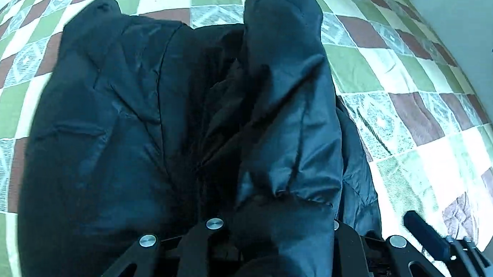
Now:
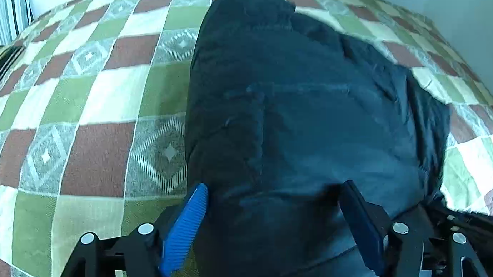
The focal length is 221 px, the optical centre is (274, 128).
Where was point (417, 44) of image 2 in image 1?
[385, 21]
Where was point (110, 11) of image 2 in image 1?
[52, 2]
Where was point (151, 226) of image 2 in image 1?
on the gripper
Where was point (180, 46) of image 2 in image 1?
hidden
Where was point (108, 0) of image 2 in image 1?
out of view
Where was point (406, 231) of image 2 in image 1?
on the gripper
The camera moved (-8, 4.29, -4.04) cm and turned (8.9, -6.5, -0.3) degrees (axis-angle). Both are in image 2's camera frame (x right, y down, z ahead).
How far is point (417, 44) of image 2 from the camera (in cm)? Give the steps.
In image 1: (385, 21)
Lens distortion: too large to triangulate
Estimated depth ≈ 53.3 cm
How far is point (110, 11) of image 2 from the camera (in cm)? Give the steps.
In image 1: (52, 2)
Lens distortion: too large to triangulate
Estimated depth ≈ 39.4 cm
